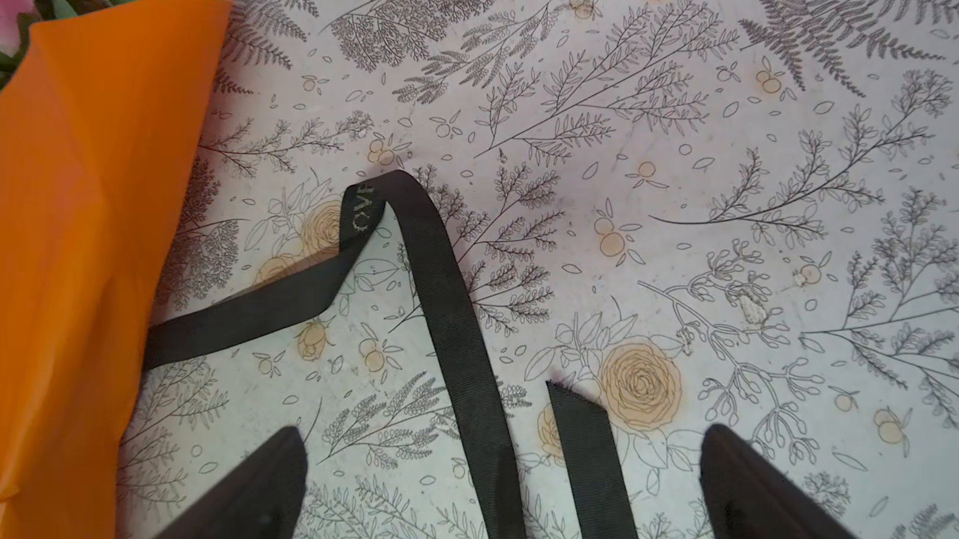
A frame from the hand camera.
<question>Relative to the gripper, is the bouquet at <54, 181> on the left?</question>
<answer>yes</answer>
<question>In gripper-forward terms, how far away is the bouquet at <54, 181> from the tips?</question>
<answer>Approx. 11.4 cm.</answer>
